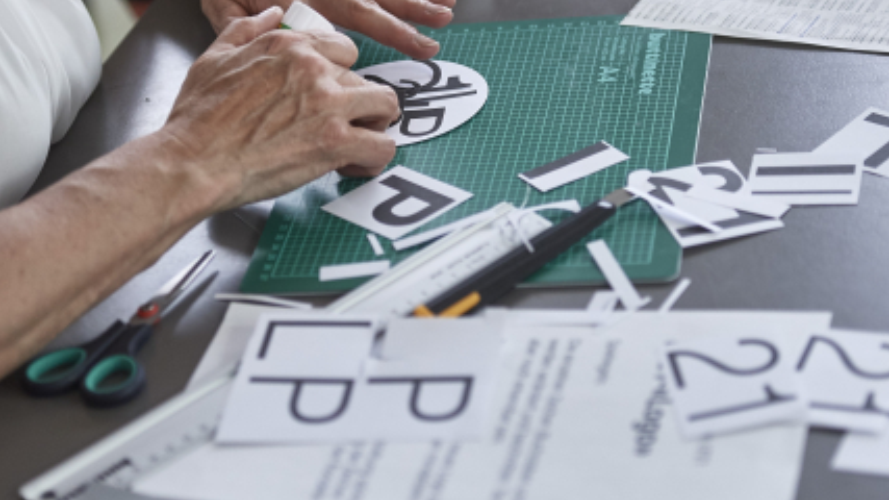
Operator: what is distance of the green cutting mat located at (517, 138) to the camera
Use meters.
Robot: 1.056
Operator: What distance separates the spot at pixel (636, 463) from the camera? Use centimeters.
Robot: 81.1
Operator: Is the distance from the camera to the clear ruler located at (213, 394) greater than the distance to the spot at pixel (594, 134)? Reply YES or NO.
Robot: NO
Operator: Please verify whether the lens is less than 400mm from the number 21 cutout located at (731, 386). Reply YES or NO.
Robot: NO
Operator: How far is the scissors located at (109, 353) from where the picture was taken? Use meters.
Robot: 0.915
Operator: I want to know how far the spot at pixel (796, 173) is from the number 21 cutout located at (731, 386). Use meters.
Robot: 0.179
